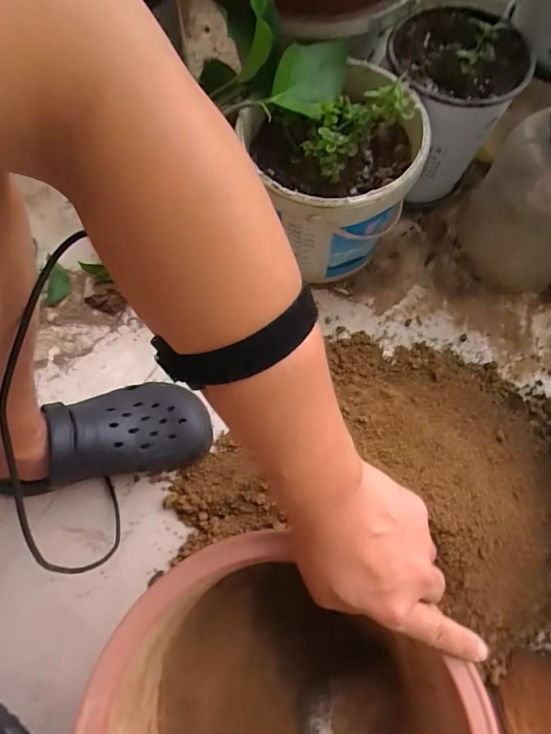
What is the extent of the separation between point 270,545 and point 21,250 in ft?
0.833

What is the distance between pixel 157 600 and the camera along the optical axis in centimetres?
30.2

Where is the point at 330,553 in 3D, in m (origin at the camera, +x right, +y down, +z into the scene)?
(0.034, 0.117, 0.261)

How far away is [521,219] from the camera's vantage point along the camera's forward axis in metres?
0.514

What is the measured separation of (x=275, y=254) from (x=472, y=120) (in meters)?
0.418

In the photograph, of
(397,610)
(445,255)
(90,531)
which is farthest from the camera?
(445,255)

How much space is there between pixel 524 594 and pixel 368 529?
0.904 ft

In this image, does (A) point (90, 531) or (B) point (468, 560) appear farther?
(A) point (90, 531)

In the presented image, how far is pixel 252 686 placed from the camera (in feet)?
1.338

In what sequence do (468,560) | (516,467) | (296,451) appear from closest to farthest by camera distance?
(296,451) < (468,560) < (516,467)

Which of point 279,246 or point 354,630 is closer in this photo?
point 279,246

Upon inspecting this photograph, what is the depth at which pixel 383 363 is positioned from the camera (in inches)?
21.36

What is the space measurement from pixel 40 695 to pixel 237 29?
742 millimetres

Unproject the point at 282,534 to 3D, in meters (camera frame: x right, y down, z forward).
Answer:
(0.005, 0.126, 0.312)

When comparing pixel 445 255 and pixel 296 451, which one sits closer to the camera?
pixel 296 451

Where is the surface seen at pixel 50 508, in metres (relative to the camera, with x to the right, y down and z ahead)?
(-0.268, 0.169, 0.495)

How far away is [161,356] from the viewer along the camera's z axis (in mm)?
223

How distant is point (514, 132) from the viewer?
461 millimetres

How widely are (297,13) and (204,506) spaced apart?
0.564 metres

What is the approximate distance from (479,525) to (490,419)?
13.5 centimetres

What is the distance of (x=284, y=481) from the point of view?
0.241 metres

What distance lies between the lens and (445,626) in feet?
0.912

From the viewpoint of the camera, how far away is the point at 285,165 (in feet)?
1.608
